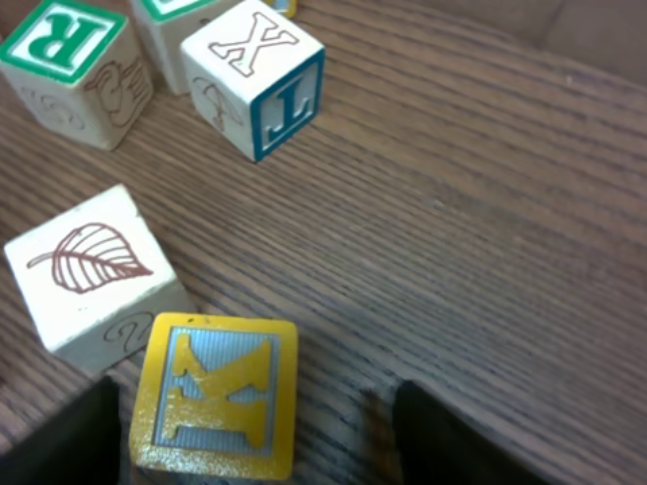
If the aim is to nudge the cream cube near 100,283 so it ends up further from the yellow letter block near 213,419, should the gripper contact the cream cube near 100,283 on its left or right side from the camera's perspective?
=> right
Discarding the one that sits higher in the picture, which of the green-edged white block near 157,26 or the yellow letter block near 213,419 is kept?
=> the yellow letter block
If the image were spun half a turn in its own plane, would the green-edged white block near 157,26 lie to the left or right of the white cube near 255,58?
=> right
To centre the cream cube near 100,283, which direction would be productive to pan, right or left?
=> left
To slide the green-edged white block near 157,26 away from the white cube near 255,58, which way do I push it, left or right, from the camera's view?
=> left
